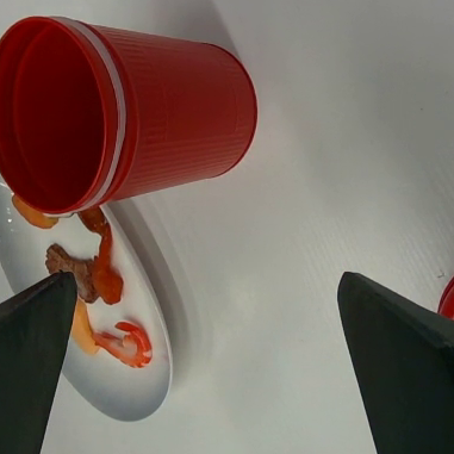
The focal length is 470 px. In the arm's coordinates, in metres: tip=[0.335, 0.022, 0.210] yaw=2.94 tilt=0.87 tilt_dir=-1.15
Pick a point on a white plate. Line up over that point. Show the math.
White plate: pixel (125, 393)
Where the gripper would land: (377, 200)
Error right in the picture ≈ -0.230 m
Error up in the picture ≈ -0.213 m
Picture right, in the arm's axes = (cos(yaw), sin(yaw)) = (cos(2.94), sin(2.94)) = (-0.980, 0.200)
Picture up, in the arm's axes = (-sin(yaw), cos(yaw)) = (-0.200, -0.980)
Move = error right * picture right + error up * picture up = -0.230 * (-0.980, 0.200) + (-0.213) * (-0.200, -0.980) = (0.268, 0.163) m
New position = tip + move = (0.335, 0.022) + (0.268, 0.163) = (0.603, 0.185) m
Distance to move = sqrt(0.268^2 + 0.163^2) = 0.314 m
Lined up before moving (within 0.02 m)? 0.314 >= 0.02, so no
